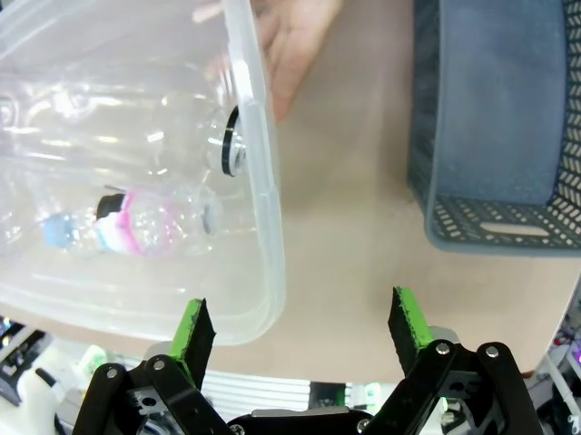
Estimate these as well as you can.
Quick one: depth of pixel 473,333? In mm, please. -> 403 mm
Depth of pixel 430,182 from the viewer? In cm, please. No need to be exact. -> 22 cm
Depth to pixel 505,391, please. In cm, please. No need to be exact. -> 8 cm
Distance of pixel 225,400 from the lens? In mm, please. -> 720 mm
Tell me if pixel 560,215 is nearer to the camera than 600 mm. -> Yes
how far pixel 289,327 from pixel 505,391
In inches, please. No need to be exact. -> 15 in
